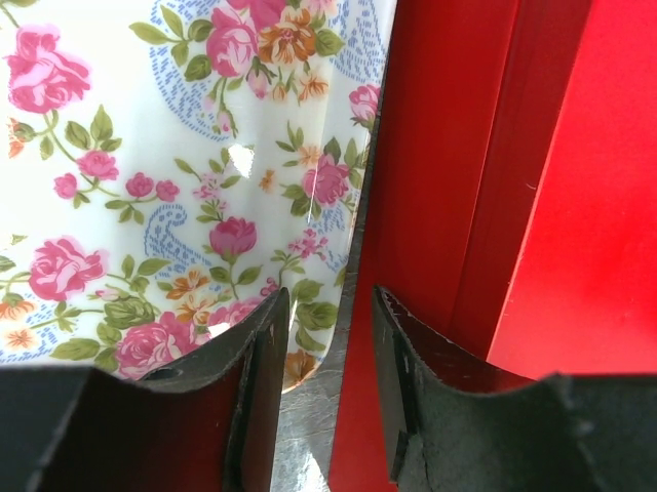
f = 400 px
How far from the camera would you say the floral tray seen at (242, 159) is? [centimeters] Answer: ~12.9 centimeters
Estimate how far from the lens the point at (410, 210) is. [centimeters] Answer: ~13.4 centimeters
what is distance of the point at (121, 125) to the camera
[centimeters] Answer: ~11.1 centimeters
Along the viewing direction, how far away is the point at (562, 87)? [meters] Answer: ~0.087 meters
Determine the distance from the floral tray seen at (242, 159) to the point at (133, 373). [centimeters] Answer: ~8.2 centimeters
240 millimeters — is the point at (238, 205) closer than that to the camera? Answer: yes
